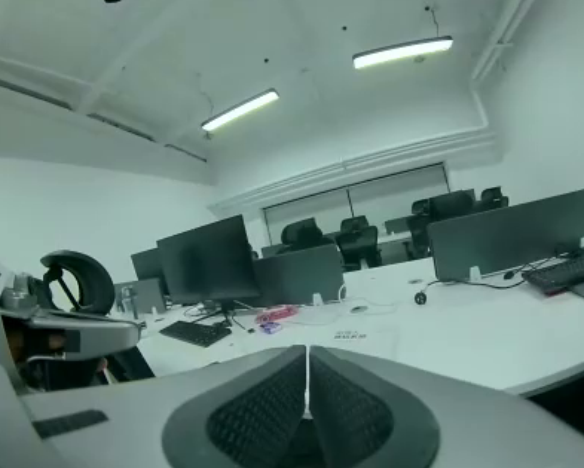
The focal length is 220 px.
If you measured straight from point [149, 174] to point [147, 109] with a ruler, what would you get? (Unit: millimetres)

1045 millimetres or so.

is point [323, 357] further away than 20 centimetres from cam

Nope.

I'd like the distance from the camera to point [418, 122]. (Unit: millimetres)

3055 millimetres from the camera.

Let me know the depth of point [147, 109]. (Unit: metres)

Depth: 2.968 metres.

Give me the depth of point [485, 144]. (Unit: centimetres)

274.7 centimetres from the camera.

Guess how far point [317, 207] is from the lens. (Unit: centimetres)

Around 435.3 centimetres.

